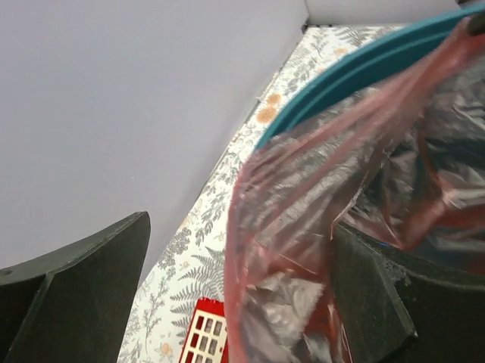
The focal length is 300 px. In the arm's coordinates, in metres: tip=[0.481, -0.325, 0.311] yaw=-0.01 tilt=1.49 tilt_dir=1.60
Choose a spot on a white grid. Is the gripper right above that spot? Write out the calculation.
White grid: at (204, 333)
Spot straight below the gripper: (235, 221)
Error right in the image ≈ -0.157 m
Error up in the image ≈ -0.012 m
Image right, in the arm's axes = (cos(yaw), sin(yaw)) = (cos(-0.01), sin(-0.01)) = (1.000, -0.010)
Image up, in the arm's axes = (-sin(yaw), cos(yaw)) = (0.010, 1.000)
Move = error right · image right + error up · image up = -0.157 · (1.000, -0.010) + (-0.012) · (0.010, 1.000) = (-0.157, -0.010) m
Goal = tip + move = (0.481, -0.325) + (-0.157, -0.010) = (0.324, -0.335) m
Distance to move = √((-0.157)² + (-0.010)²) = 0.157 m
Lined up (within 0.02 m)? 0.157 ≥ 0.02, so no
